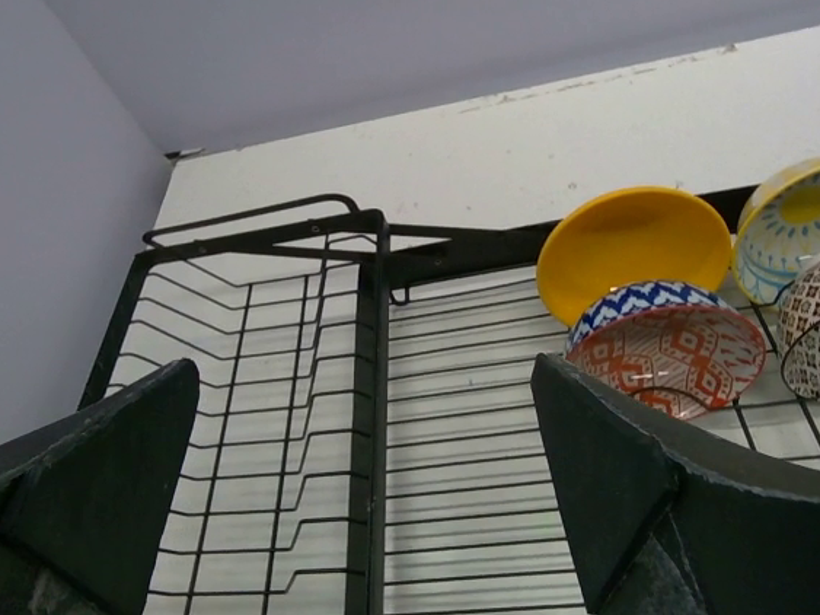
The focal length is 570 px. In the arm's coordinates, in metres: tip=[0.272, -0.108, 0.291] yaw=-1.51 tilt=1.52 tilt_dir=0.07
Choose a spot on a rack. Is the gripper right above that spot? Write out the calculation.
Rack: at (364, 471)
Going straight down, the gripper lands at: (497, 572)
Error right in the image: about -0.070 m
Error up in the image: about 0.051 m
Image right, in the arm's axes = (cos(yaw), sin(yaw)) = (cos(-1.51), sin(-1.51)) = (0.061, -0.998)
Image up, in the arm's axes = (-sin(yaw), cos(yaw)) = (0.998, 0.061)
Move = error right * image right + error up * image up = -0.070 * (0.061, -0.998) + 0.051 * (0.998, 0.061) = (0.047, 0.073) m
New position = tip + move = (0.272, -0.108) + (0.047, 0.073) = (0.319, -0.035) m
Distance to move = sqrt(0.047^2 + 0.073^2) = 0.087 m
Lined up (within 0.02 m)? 0.087 >= 0.02, so no
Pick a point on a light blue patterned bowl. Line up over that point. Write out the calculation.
Light blue patterned bowl: at (632, 299)
Going straight down, the gripper lands at: (497, 572)
Error right in the image: about 0.104 m
Error up in the image: about 0.111 m
Image right, in the arm's axes = (cos(yaw), sin(yaw)) = (cos(-1.51), sin(-1.51)) = (0.061, -0.998)
Image up, in the arm's axes = (-sin(yaw), cos(yaw)) = (0.998, 0.061)
Move = error right * image right + error up * image up = 0.104 * (0.061, -0.998) + 0.111 * (0.998, 0.061) = (0.117, -0.097) m
New position = tip + move = (0.272, -0.108) + (0.117, -0.097) = (0.389, -0.205) m
Distance to move = sqrt(0.117^2 + (-0.097)^2) = 0.152 m
Lined up already (within 0.02 m)? 0.152 >= 0.02, so no
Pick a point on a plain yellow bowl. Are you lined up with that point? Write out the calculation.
Plain yellow bowl: at (643, 233)
Going straight down, the gripper lands at: (497, 572)
Error right in the image: about 0.129 m
Error up in the image: about 0.179 m
Image right, in the arm's axes = (cos(yaw), sin(yaw)) = (cos(-1.51), sin(-1.51)) = (0.061, -0.998)
Image up, in the arm's axes = (-sin(yaw), cos(yaw)) = (0.998, 0.061)
Move = error right * image right + error up * image up = 0.129 * (0.061, -0.998) + 0.179 * (0.998, 0.061) = (0.187, -0.118) m
New position = tip + move = (0.272, -0.108) + (0.187, -0.118) = (0.459, -0.226) m
Distance to move = sqrt(0.187^2 + (-0.118)^2) = 0.221 m
Lined up (within 0.02 m)? 0.221 >= 0.02, so no
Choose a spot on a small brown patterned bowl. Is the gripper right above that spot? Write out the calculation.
Small brown patterned bowl: at (817, 303)
Going straight down, the gripper lands at: (497, 572)
Error right in the image: about 0.198 m
Error up in the image: about 0.100 m
Image right, in the arm's axes = (cos(yaw), sin(yaw)) = (cos(-1.51), sin(-1.51)) = (0.061, -0.998)
Image up, in the arm's axes = (-sin(yaw), cos(yaw)) = (0.998, 0.061)
Move = error right * image right + error up * image up = 0.198 * (0.061, -0.998) + 0.100 * (0.998, 0.061) = (0.112, -0.192) m
New position = tip + move = (0.272, -0.108) + (0.112, -0.192) = (0.384, -0.300) m
Distance to move = sqrt(0.112^2 + (-0.192)^2) = 0.222 m
Lined up (within 0.02 m)? 0.222 >= 0.02, so no
